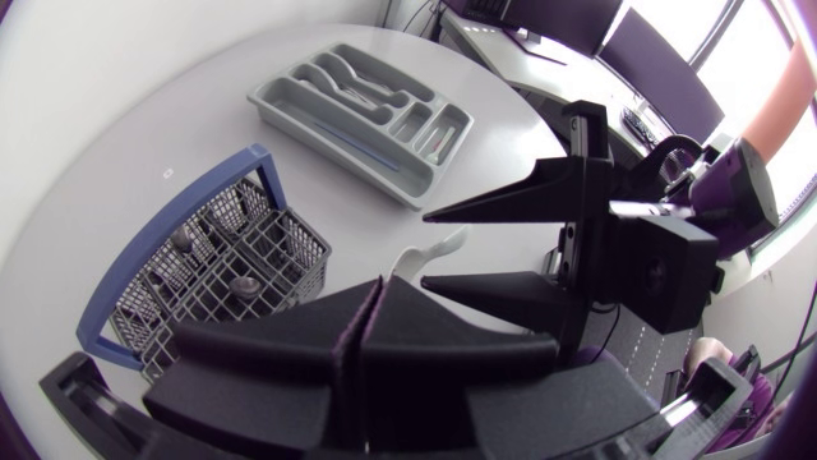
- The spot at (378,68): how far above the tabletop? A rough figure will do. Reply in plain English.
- Its height is 0.04 m.
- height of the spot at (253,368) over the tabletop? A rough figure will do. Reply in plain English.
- Its height is 0.32 m.
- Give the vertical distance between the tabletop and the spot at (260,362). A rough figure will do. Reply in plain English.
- It's 0.33 m up.
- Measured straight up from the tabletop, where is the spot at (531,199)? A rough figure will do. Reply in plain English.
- Its height is 0.29 m.
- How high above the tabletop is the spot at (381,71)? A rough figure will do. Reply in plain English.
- It's 0.03 m up.
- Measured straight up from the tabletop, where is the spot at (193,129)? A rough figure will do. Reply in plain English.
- Its height is 0.00 m.
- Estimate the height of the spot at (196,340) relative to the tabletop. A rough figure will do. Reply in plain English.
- It's 0.32 m up.
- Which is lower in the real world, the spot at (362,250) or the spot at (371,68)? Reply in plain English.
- It's the spot at (362,250).
